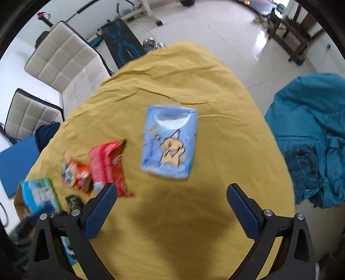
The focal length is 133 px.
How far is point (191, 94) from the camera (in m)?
0.203
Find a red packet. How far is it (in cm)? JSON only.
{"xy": [107, 165], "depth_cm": 19.7}
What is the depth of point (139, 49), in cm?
89.5
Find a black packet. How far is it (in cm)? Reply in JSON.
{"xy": [74, 202], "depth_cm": 22.8}
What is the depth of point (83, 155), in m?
0.233
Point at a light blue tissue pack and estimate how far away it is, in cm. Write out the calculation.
Location: (170, 142)
Edge pixels: (164, 177), (174, 105)
Size in pixels = √((174 − 164)² + (177 − 105)²) = 73 px
Real size ≈ 10.1 cm
Depth = focal length × real size ÷ size in pixels = 133 × 10.1 ÷ 73 = 18.4 cm
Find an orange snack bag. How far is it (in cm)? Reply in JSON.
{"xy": [74, 174], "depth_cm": 18.9}
